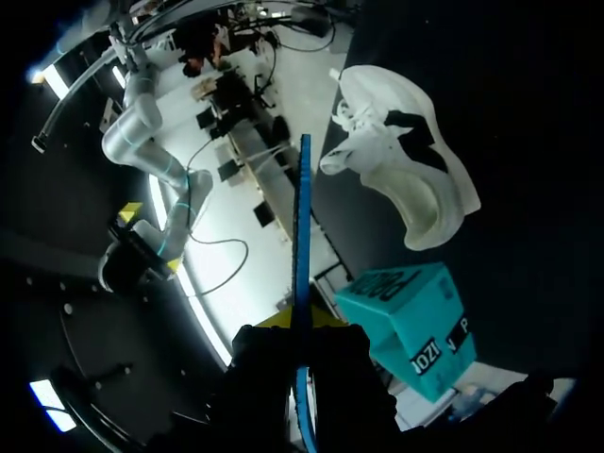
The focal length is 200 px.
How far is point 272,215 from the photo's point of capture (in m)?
2.97

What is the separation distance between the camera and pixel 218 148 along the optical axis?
3507mm

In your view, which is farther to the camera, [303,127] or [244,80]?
[244,80]

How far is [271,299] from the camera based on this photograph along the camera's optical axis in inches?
115.74

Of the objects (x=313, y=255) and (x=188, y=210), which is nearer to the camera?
(x=188, y=210)

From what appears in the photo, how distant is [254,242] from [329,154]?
9.921ft

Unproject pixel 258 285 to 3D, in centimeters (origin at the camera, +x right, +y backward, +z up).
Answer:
(-69.2, -297.4, -83.8)

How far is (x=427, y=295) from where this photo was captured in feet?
0.93

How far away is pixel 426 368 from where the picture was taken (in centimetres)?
25.0

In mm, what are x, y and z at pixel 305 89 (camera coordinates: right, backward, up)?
(28, -1664, 1458)

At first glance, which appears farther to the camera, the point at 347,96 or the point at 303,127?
the point at 303,127

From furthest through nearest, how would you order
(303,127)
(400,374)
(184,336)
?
(184,336) → (303,127) → (400,374)

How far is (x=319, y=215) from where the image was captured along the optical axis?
2.982ft

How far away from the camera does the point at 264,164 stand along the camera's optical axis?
3033 millimetres

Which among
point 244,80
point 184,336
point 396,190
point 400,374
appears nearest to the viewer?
point 396,190

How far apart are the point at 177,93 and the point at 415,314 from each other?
5.45 meters

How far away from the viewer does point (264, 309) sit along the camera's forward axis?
2.90 m

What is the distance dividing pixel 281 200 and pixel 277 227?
0.54m

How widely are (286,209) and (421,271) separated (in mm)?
3088

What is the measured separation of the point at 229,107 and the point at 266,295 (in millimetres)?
3265

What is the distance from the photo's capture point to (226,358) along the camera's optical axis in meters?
2.34

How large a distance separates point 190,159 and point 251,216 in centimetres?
190.2

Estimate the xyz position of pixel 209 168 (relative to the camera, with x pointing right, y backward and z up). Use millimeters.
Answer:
(-1765, -3378, 1205)
